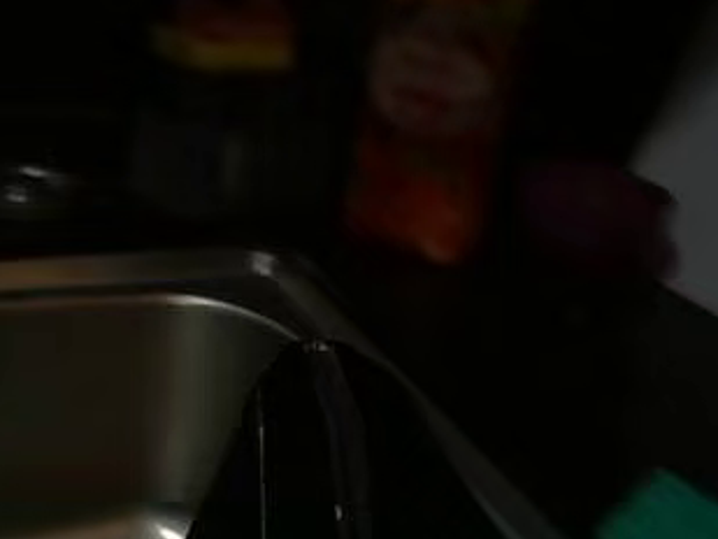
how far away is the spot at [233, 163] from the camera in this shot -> 627 millimetres, roughly.
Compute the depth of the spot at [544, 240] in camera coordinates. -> I'd say 608 millimetres.
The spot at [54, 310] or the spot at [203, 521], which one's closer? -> The spot at [203, 521] is closer to the camera.
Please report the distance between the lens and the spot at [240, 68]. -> I'd say 600 millimetres.
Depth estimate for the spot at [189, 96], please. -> Depth: 596 millimetres.
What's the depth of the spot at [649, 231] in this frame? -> About 600 millimetres from the camera.
